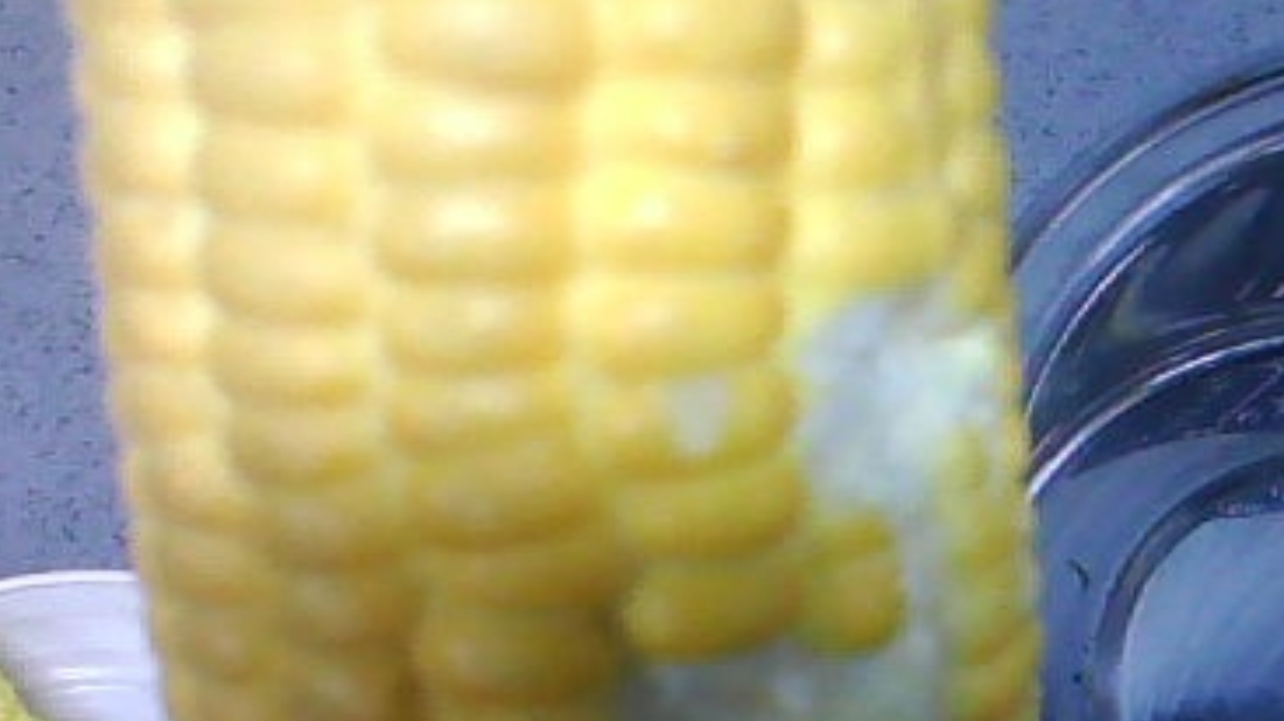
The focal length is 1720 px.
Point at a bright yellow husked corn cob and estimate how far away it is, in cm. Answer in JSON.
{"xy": [547, 162], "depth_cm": 7.3}
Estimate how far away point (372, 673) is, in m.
0.08
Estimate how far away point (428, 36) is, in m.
0.07
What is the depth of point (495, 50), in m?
0.07
